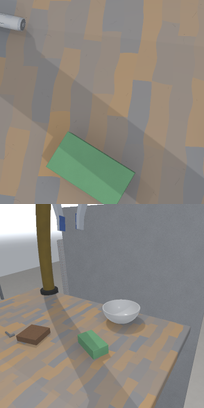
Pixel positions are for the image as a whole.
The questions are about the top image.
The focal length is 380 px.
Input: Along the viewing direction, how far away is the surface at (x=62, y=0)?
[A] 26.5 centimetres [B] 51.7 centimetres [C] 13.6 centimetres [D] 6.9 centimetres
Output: B
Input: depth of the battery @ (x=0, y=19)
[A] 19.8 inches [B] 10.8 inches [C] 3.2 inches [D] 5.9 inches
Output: A
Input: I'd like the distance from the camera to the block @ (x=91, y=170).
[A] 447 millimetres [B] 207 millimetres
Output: A
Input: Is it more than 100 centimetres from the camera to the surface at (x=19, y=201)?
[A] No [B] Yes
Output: A
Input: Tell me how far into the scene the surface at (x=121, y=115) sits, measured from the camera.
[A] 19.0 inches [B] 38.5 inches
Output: A
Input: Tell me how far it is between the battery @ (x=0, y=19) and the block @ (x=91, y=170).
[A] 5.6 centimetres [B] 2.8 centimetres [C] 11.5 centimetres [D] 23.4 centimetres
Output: D
